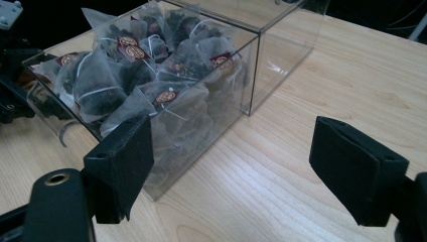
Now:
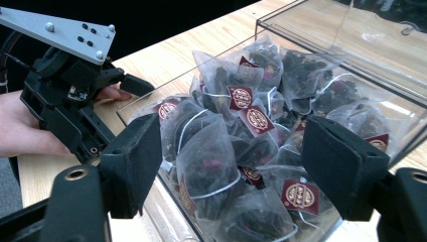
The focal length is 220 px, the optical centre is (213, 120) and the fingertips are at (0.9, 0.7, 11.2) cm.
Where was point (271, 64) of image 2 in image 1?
[154, 20]
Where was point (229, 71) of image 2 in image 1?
[120, 27]
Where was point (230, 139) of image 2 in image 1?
[108, 63]
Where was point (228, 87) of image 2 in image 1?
[116, 36]
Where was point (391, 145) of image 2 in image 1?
[236, 62]
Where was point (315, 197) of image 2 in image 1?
[175, 95]
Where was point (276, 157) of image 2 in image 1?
[155, 80]
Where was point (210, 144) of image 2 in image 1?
[91, 66]
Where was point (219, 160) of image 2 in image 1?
[100, 77]
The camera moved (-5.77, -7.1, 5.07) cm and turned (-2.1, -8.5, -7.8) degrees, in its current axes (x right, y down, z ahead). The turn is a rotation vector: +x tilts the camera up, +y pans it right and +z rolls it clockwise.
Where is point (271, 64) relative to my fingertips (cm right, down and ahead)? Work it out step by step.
Match in image 1: (154, 20)
Lens distortion: small
With the camera's turn undone = (154, 20) rotated by (2.1, 8.5, 7.8) degrees = (201, 8)
Disparity in x = 201 - 271 = -70 px
Pixels from centre = 201 - 213 = -12 px
Depth = (focal length * move right - pixels from centre * move ahead) / disparity = (220 * (-5.77) - (-12) * 5.07) / (-70) = (-1269.4 - (-60.84)) / (-70) = -1208.56 / (-70) = 17.3 cm
Right of the camera = (x - centre x) * depth / focal length = (271 - 213) * 17.3 / 220 = 4.6 cm
Down from the camera = (y - centre y) * depth / focal length = (64 - 120) * 17.3 / 220 = -4.4 cm
From the fingertips = (right, down, depth) - fingertips = (4.6, -4.4, 17.3) - (0.9, 0.7, 11.2) = (3.7, -5.1, 6.1) cm
Between the fingers? no
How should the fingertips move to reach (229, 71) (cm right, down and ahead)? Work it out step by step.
Match in image 1: (120, 27)
Lens distortion: small
With the camera's turn undone = (120, 27) rotated by (2.1, 8.5, 7.8) degrees = (168, 13)
Disparity in x = 168 - 229 = -61 px
Pixels from centre = 168 - 213 = -45 px
Depth = (focal length * move right - pixels from centre * move ahead) / disparity = (220 * (-5.77) - (-45) * 5.07) / (-61) = (-1269.4 - (-228.15)) / (-61) = -1041.25 / (-61) = 17.1 cm
Right of the camera = (x - centre x) * depth / focal length = (229 - 213) * 17.1 / 220 = 1.2 cm
Down from the camera = (y - centre y) * depth / focal length = (71 - 120) * 17.1 / 220 = -3.8 cm
From the fingertips = (right, down, depth) - fingertips = (1.2, -3.8, 17.1) - (0.9, 0.7, 11.2) = (0.3, -4.5, 5.9) cm
Between the fingers? no
